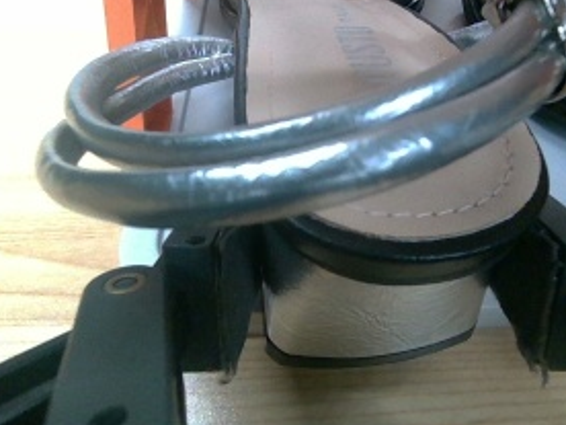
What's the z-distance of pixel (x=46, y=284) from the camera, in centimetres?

12.8 cm

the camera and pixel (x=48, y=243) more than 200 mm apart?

no

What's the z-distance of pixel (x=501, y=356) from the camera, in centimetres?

11.3 cm

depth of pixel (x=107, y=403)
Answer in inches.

2.0 in

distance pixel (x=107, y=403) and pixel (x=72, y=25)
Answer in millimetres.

186 mm

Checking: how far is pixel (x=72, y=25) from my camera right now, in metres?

0.195 m

